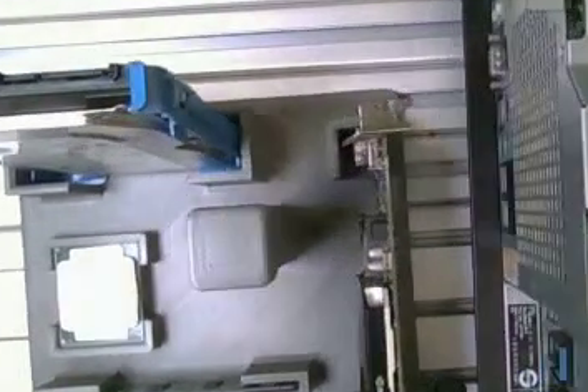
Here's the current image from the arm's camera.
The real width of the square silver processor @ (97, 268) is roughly 0.047 m.
